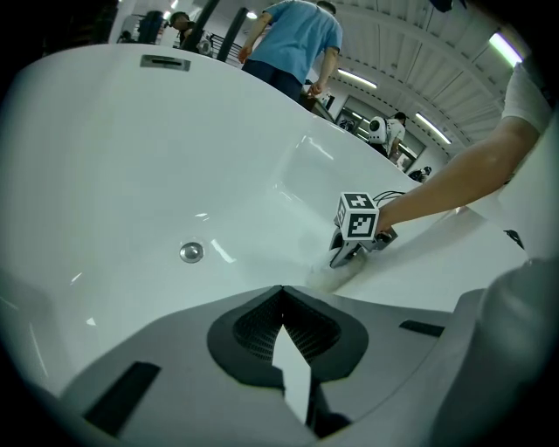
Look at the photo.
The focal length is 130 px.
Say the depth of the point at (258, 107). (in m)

approximately 0.387 meters

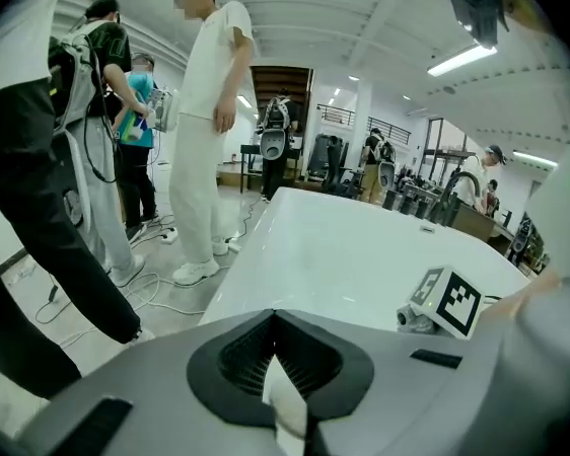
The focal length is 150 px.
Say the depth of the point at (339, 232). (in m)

approximately 0.614 meters

